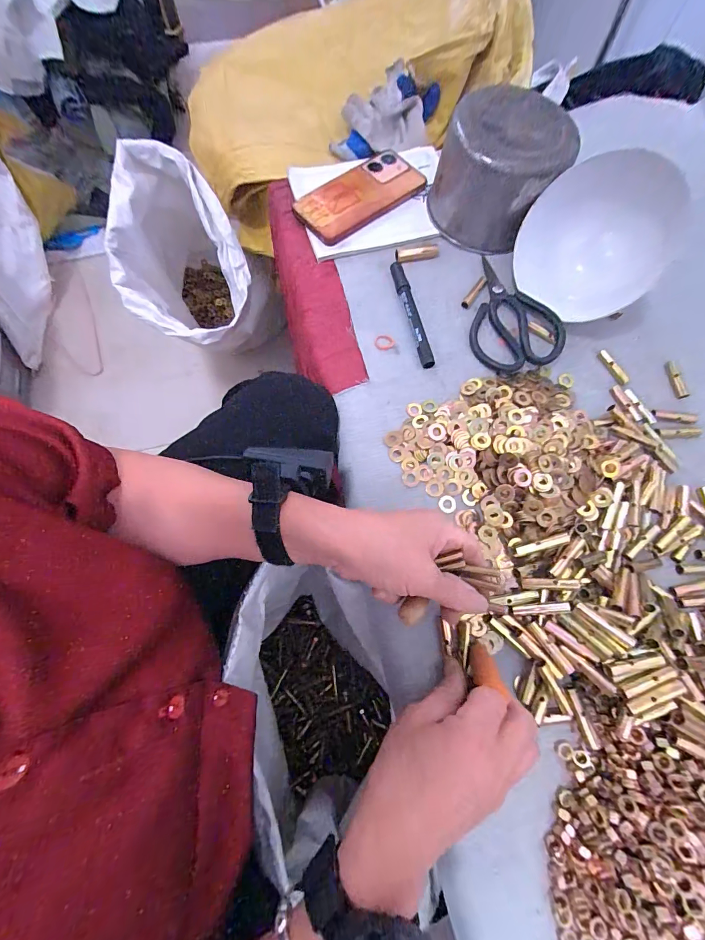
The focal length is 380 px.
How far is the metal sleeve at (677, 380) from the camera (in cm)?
40.7
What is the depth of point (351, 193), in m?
0.46
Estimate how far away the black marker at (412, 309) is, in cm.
42.0
